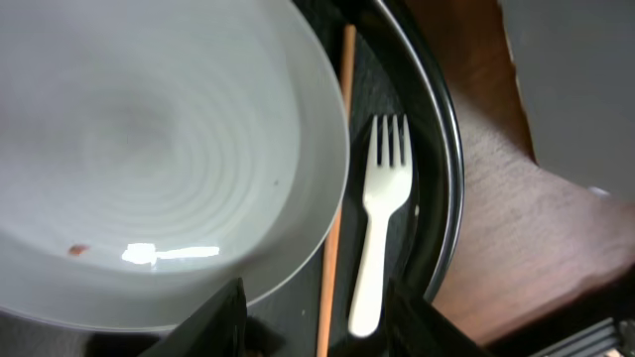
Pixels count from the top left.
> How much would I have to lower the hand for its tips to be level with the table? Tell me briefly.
The drop is 8.1 centimeters.
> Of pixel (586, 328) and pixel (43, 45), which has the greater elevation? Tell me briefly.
It's pixel (586, 328).
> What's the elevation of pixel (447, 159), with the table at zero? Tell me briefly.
Its height is 1.8 centimeters.
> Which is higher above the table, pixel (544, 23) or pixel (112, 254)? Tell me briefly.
Pixel (544, 23) is higher.
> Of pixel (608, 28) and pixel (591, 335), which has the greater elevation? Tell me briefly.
It's pixel (608, 28).
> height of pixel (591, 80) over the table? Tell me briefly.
Its height is 4.7 centimeters.
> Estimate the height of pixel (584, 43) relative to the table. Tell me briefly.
It's 4.6 centimeters up.
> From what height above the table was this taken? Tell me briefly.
The camera is at 14.8 centimeters.
